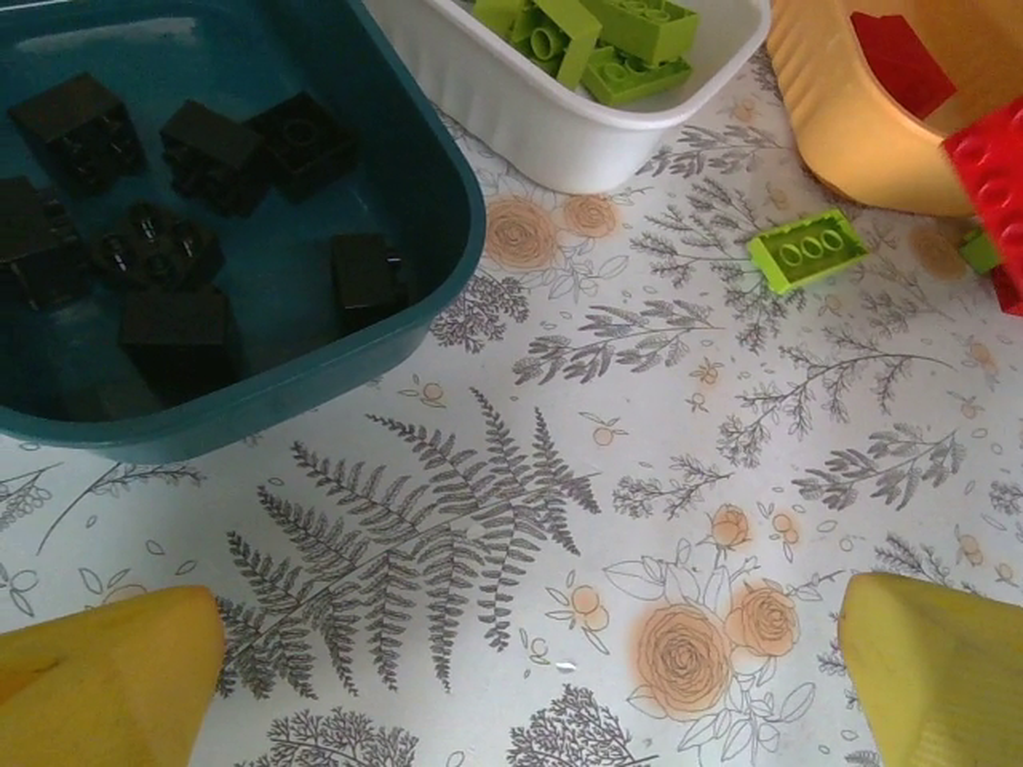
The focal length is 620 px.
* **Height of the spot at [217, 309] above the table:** 3.5cm
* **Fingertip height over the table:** 13.7cm
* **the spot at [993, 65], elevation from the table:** 3.5cm
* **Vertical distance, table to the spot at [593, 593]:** 0.0cm
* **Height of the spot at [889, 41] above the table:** 3.2cm
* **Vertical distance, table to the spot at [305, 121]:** 2.8cm
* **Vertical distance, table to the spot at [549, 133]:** 4.0cm
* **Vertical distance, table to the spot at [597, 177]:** 2.3cm
